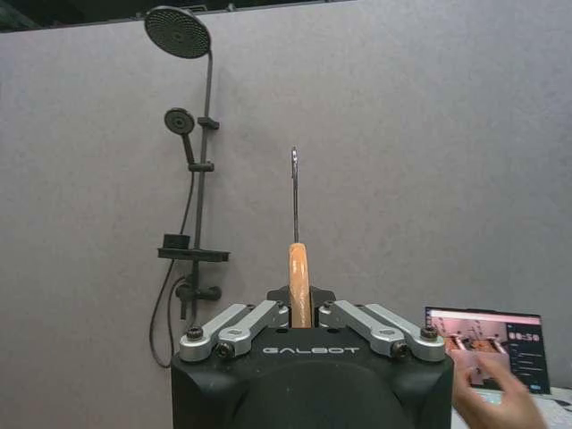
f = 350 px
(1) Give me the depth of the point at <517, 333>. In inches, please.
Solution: 42.7 in.
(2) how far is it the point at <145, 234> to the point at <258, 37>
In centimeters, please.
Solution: 100.5 cm.
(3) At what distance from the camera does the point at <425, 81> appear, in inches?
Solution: 53.5 in.
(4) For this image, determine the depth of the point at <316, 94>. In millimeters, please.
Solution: 1449 mm.
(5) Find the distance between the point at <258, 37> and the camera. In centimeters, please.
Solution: 152.0 cm.
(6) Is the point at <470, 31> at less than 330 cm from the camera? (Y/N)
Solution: Y.
